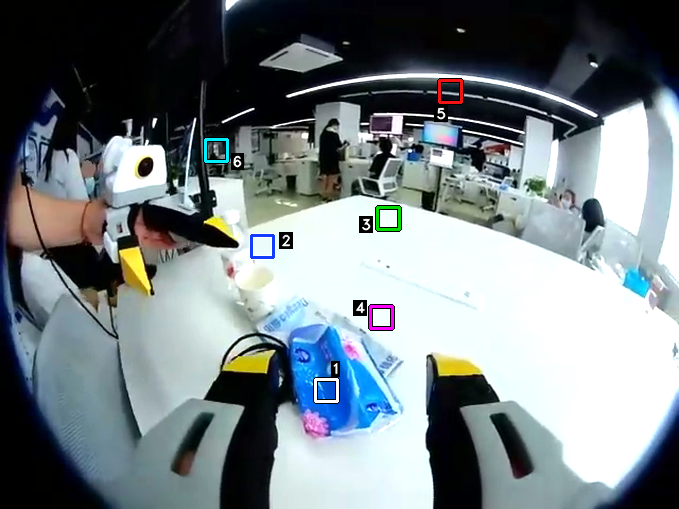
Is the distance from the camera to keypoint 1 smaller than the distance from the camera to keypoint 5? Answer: Yes
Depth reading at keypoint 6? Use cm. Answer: 438.4cm
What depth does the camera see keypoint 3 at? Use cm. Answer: 86.8cm
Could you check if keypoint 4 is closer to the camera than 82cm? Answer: Yes
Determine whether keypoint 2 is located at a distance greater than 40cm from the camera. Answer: Yes
